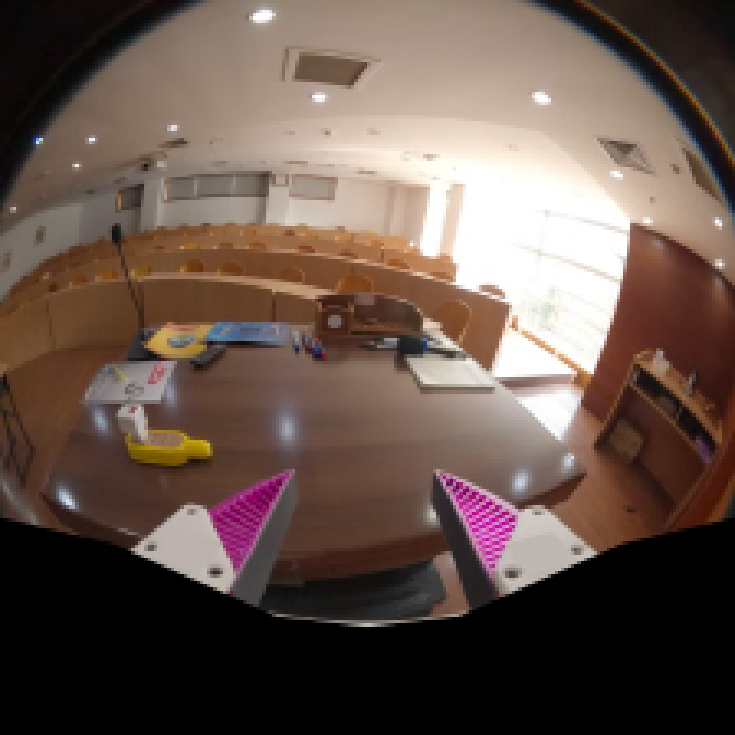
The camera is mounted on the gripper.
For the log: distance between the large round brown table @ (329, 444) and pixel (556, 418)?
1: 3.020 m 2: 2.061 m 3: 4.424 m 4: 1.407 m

1

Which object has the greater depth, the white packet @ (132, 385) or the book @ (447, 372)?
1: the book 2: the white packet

1

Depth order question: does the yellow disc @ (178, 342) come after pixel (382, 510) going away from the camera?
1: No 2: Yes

2

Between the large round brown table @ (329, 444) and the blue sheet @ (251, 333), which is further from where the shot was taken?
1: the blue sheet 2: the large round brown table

1

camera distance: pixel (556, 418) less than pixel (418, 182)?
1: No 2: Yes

2

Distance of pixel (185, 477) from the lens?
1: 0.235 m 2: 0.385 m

2

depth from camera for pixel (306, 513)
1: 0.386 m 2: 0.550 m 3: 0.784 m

1

